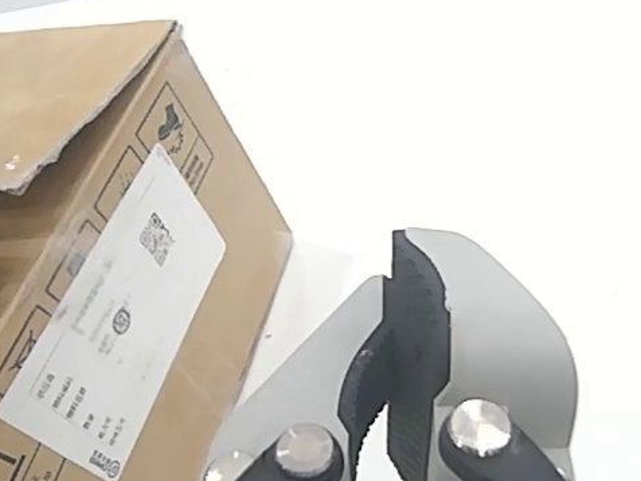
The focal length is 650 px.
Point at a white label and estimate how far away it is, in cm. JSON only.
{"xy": [86, 386], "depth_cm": 26.4}
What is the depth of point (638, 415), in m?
0.308
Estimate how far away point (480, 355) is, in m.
0.101
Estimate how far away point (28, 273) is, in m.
0.234
